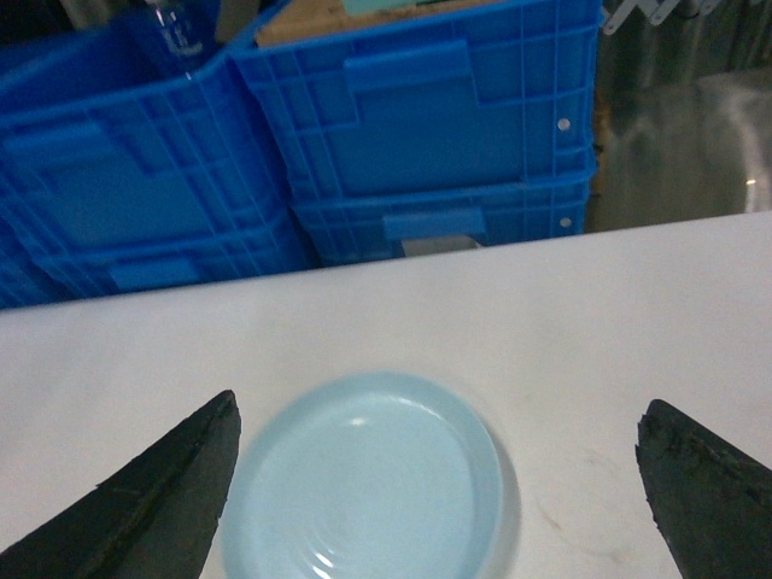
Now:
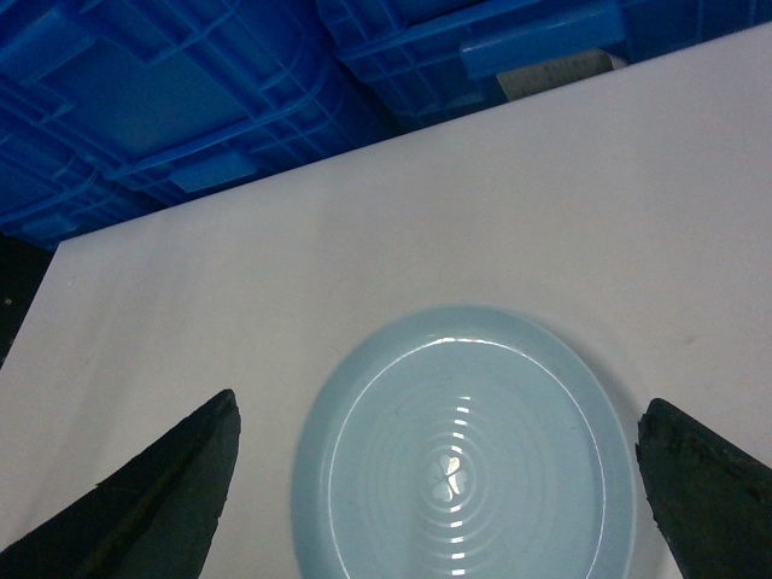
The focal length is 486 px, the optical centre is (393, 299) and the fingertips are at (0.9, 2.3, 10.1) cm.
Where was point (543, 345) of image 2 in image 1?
[440, 400]
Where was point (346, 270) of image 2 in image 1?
[277, 354]
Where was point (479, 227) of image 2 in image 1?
[389, 329]
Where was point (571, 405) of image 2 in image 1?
[458, 442]
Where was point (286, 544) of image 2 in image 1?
[217, 564]
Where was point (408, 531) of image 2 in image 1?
[322, 544]
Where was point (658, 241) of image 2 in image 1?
[507, 342]
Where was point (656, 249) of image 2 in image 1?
[507, 346]
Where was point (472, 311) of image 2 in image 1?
[387, 378]
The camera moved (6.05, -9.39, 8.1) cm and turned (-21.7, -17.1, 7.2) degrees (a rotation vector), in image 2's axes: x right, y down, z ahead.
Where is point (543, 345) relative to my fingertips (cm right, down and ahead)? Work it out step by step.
In image 1: (440, 400)
Lens distortion: small
Corrected for the turn = (440, 400) rotated by (21.7, 17.1, -7.2) degrees = (598, 196)
Shift in y = 196 - 345 = -149 px
Pixels from centre = 196 - 299 = -103 px
Depth = (focal length · move down - pixels from centre · move ahead) / shift = (486 · (-9.39) - (-103) · 8.1) / (-149) = (-4563.54 - (-834.3)) / (-149) = -3729.24 / (-149) = 25.0 cm
Right of the camera = (x - centre x) · depth / focal length = (543 - 393) · 25.0 / 486 = 7.7 cm
Down from the camera = (y - centre y) · depth / focal length = (345 - 299) · 25.0 / 486 = 2.4 cm
Offset = (right, down, depth) - fingertips = (7.7, 2.4, 25.0) - (0.9, 2.3, 10.1) = (6.8, 0.1, 14.9) cm
Between the fingers? no
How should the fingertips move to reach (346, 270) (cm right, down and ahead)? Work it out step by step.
In image 1: (277, 354)
Lens distortion: small
Corrected for the turn = (277, 354) rotated by (21.7, 17.1, -7.2) degrees = (420, 172)
Shift in y = 172 - 270 = -98 px
Pixels from centre = 172 - 299 = -127 px
Depth = (focal length · move down - pixels from centre · move ahead) / shift = (486 · (-9.39) - (-127) · 8.1) / (-98) = (-4563.54 - (-1028.7)) / (-98) = -3534.84 / (-98) = 36.1 cm
Right of the camera = (x - centre x) · depth / focal length = (346 - 393) · 36.1 / 486 = -3.5 cm
Down from the camera = (y - centre y) · depth / focal length = (270 - 299) · 36.1 / 486 = -2.2 cm
Offset = (right, down, depth) - fingertips = (-3.5, -2.2, 36.1) - (0.9, 2.3, 10.1) = (-4.4, -4.5, 26.0) cm
Between the fingers? no
